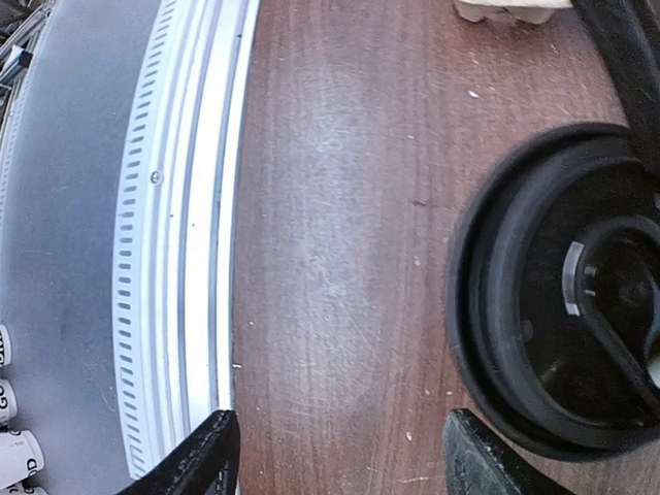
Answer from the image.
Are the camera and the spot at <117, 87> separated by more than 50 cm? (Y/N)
N
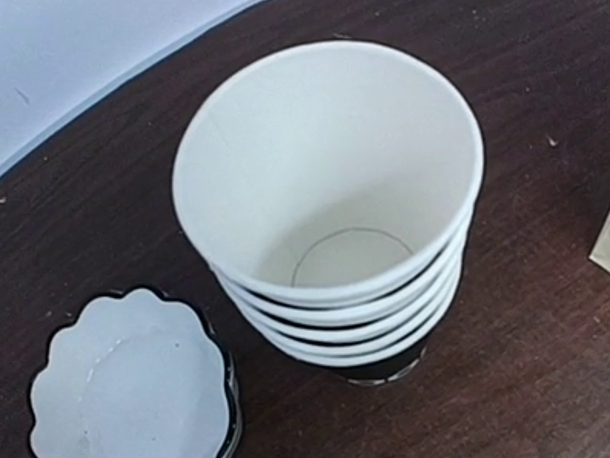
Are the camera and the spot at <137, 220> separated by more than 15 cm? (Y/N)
Y
